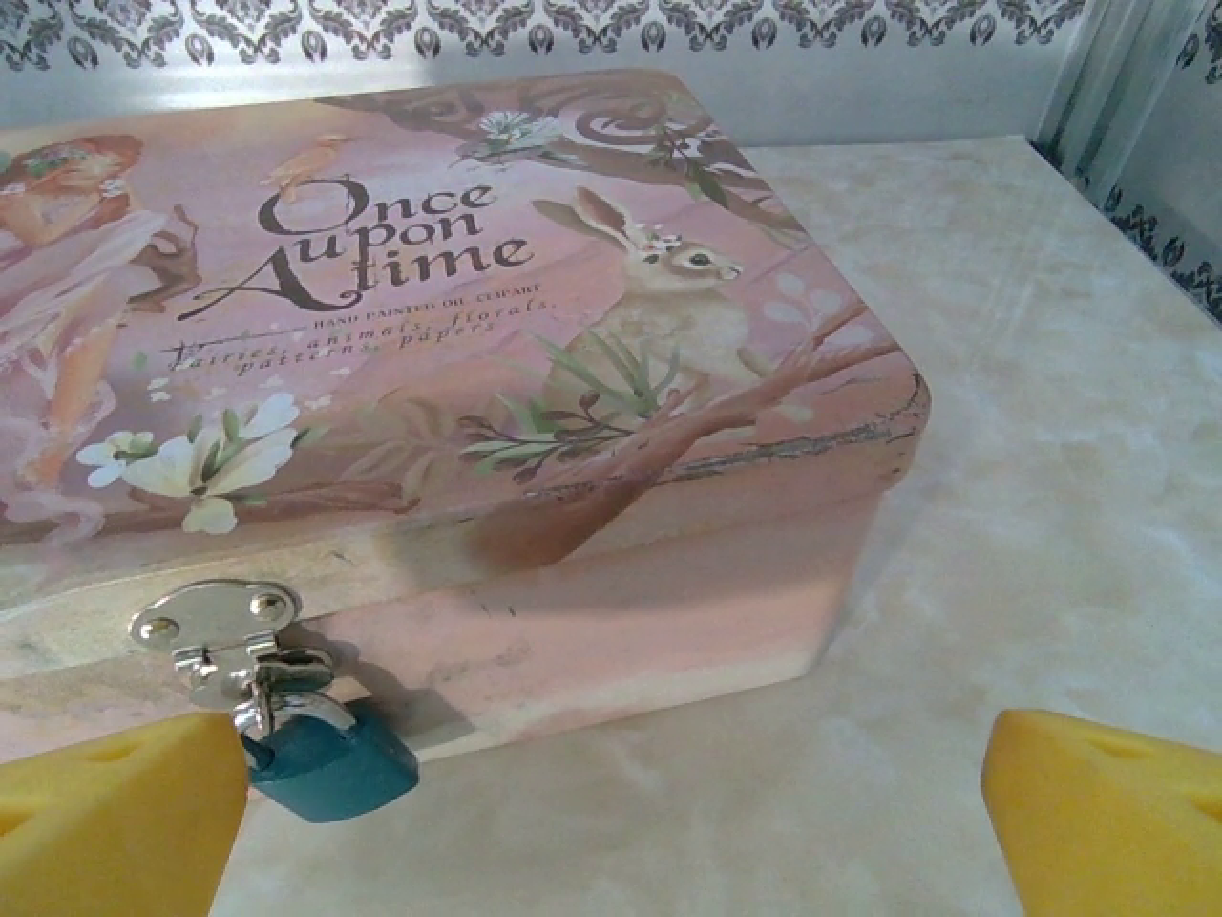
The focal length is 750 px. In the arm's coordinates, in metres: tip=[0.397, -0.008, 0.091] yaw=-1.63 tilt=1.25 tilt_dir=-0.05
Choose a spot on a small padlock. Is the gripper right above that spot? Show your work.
Small padlock: at (329, 761)
Spot straight below the gripper: (616, 750)
Offset right in the image ≈ -0.052 m
Offset up in the image ≈ 0.018 m
Image right, in the arm's axes = (cos(yaw), sin(yaw)) = (cos(-1.63), sin(-1.63)) = (-0.059, -0.998)
Image up, in the arm's axes = (-sin(yaw), cos(yaw)) = (0.998, -0.059)
Move = offset right · image right + offset up · image up = -0.052 · (-0.059, -0.998) + 0.018 · (0.998, -0.059) = (0.021, 0.051) m
Goal = tip + move = (0.397, -0.008) + (0.021, 0.051) = (0.418, 0.043) m
Length of the move = √(0.021² + 0.051²) = 0.055 m
Lined up (within 0.02 m)? 0.055 ≥ 0.02, so no
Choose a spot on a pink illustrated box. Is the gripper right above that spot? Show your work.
Pink illustrated box: at (478, 344)
Spot straight below the gripper: (616, 750)
Offset right in the image ≈ -0.026 m
Offset up in the image ≈ 0.076 m
Image right, in the arm's axes = (cos(yaw), sin(yaw)) = (cos(-1.63), sin(-1.63)) = (-0.059, -0.998)
Image up, in the arm's axes = (-sin(yaw), cos(yaw)) = (0.998, -0.059)
Move = offset right · image right + offset up · image up = -0.026 · (-0.059, -0.998) + 0.076 · (0.998, -0.059) = (0.077, 0.021) m
Goal = tip + move = (0.397, -0.008) + (0.077, 0.021) = (0.474, 0.013) m
Length of the move = √(0.077² + 0.021²) = 0.080 m
Lined up (within 0.02 m)? 0.080 ≥ 0.02, so no
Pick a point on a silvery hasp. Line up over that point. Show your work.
Silvery hasp: at (214, 627)
Spot straight below the gripper: (616, 750)
Offset right in the image ≈ -0.060 m
Offset up in the image ≈ 0.022 m
Image right, in the arm's axes = (cos(yaw), sin(yaw)) = (cos(-1.63), sin(-1.63)) = (-0.059, -0.998)
Image up, in the arm's axes = (-sin(yaw), cos(yaw)) = (0.998, -0.059)
Move = offset right · image right + offset up · image up = -0.060 · (-0.059, -0.998) + 0.022 · (0.998, -0.059) = (0.025, 0.059) m
Goal = tip + move = (0.397, -0.008) + (0.025, 0.059) = (0.422, 0.051) m
Length of the move = √(0.025² + 0.059²) = 0.064 m
Lined up already (within 0.02 m)? 0.064 ≥ 0.02, so no
